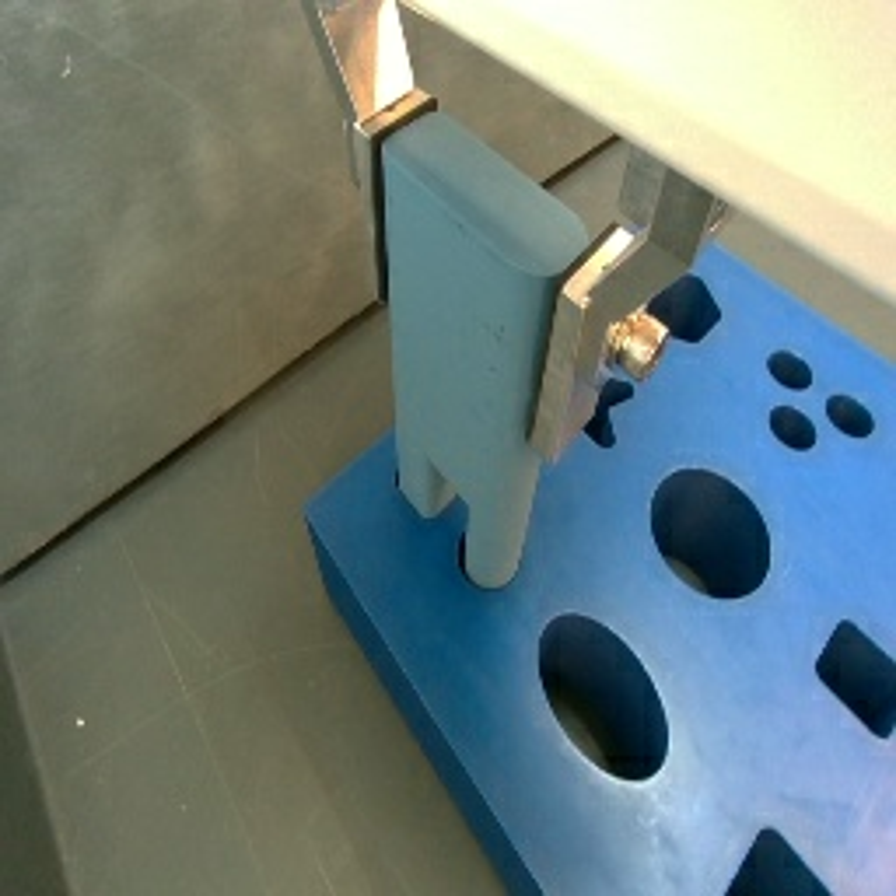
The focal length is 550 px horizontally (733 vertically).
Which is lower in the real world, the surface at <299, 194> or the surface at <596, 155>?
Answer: the surface at <596, 155>
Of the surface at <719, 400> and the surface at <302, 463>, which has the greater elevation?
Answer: the surface at <719, 400>
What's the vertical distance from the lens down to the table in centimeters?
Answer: 22.3cm
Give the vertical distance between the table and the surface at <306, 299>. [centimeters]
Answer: 2.1cm
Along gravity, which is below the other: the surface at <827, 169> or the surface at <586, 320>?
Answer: the surface at <586, 320>
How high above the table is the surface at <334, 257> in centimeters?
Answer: 2.8cm
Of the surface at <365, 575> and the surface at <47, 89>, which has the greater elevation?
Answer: the surface at <47, 89>
